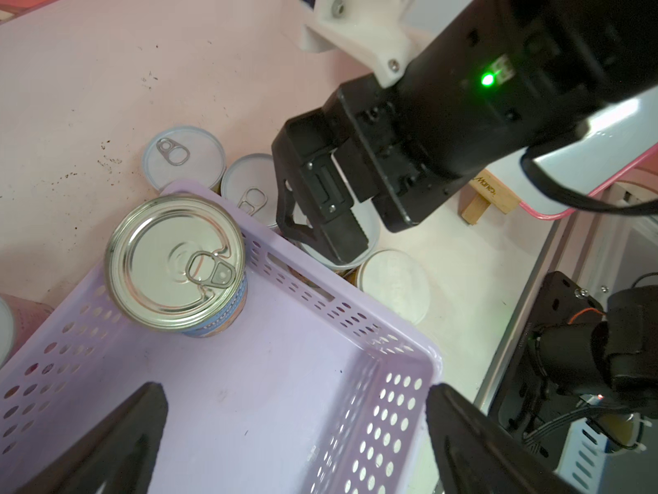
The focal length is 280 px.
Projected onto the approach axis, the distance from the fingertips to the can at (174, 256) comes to 0.094 meters.
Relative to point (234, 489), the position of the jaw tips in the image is higher.
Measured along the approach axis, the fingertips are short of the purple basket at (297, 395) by 0.109 meters.
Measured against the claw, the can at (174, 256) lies left.
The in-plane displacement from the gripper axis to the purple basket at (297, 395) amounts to 0.003 meters to the right and 0.150 meters down.
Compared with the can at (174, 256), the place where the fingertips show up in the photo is lower.
